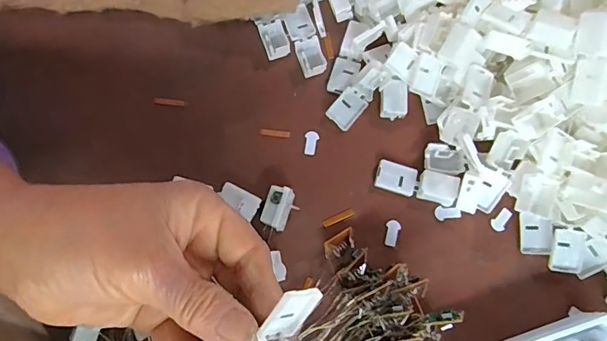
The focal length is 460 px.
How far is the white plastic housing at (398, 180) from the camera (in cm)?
31.8
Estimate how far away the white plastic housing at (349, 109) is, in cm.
33.1
